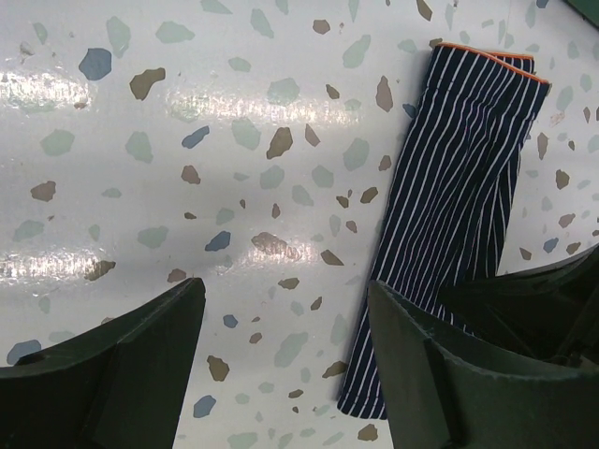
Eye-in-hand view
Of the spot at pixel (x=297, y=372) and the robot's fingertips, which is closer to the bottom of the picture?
the spot at pixel (x=297, y=372)

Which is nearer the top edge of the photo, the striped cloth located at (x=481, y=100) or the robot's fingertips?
the striped cloth located at (x=481, y=100)

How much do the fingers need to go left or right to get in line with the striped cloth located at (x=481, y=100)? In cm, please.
12.4 centimetres to the right

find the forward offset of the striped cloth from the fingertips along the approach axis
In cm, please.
13.8 centimetres

